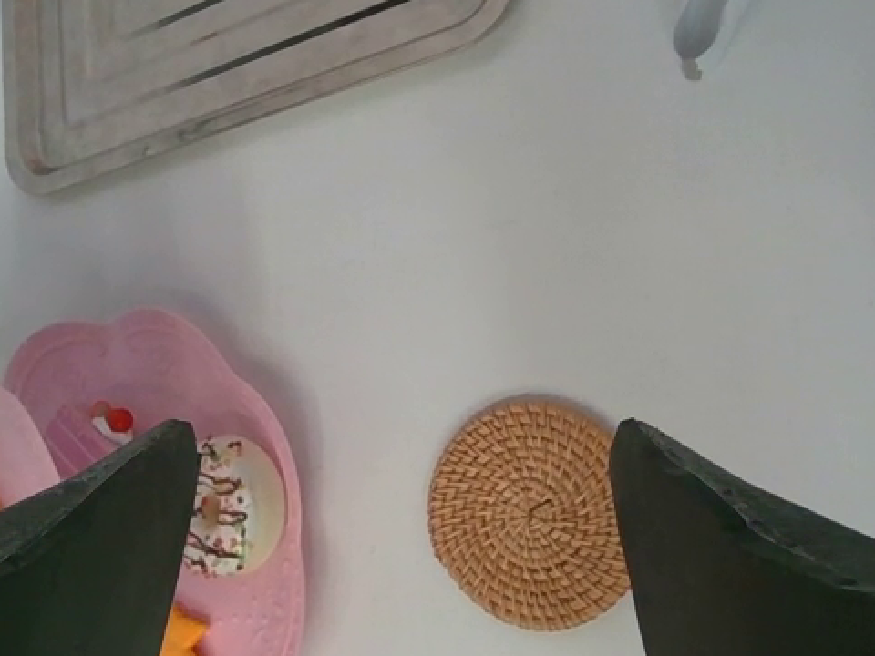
Operator: How far is the round woven coaster at [522, 509] laterally from where the fingertips are?
a. left by 0.050 meters b. right by 0.050 meters
Robot: b
Operator: how far ahead along the gripper direction is the round woven coaster at [522, 509]
a. 0.018 meters b. 0.080 meters c. 0.171 meters d. 0.038 meters
Robot: b
